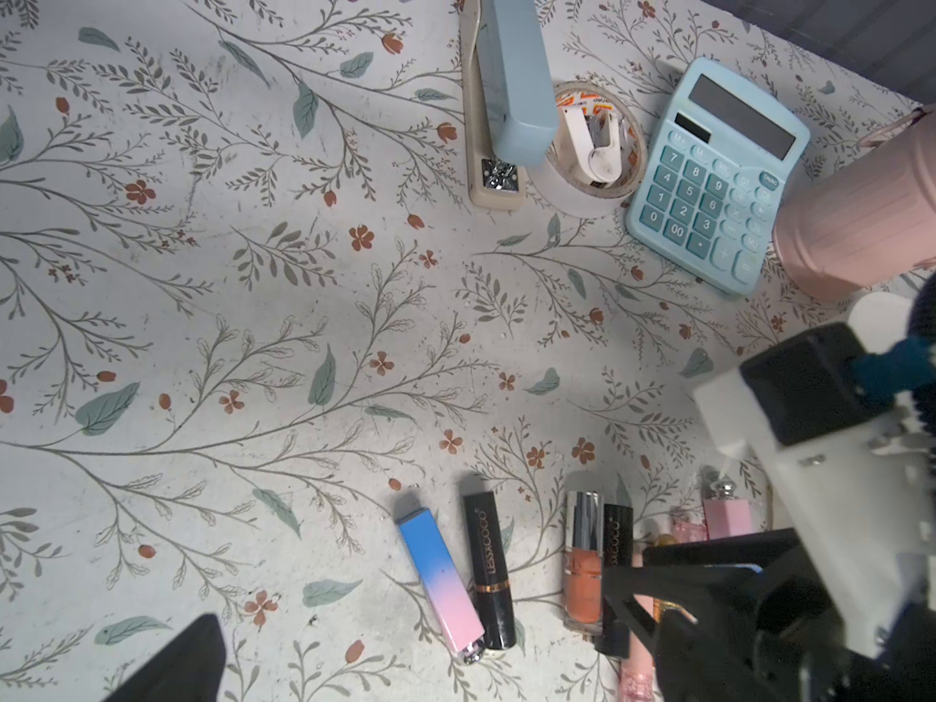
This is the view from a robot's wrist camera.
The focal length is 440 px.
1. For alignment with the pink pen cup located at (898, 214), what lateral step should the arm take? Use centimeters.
32.0 centimeters right.
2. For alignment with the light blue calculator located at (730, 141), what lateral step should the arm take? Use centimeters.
23.8 centimeters right.
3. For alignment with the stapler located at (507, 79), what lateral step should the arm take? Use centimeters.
4.3 centimeters right.
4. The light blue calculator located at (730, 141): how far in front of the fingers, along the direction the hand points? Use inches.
~13.1 inches.
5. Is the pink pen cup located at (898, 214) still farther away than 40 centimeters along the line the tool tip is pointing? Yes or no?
No.
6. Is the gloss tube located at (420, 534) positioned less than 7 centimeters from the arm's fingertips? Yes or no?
No.
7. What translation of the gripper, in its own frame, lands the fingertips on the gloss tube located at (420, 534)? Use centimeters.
0.8 centimeters left, 8.3 centimeters down and 11.3 centimeters forward.
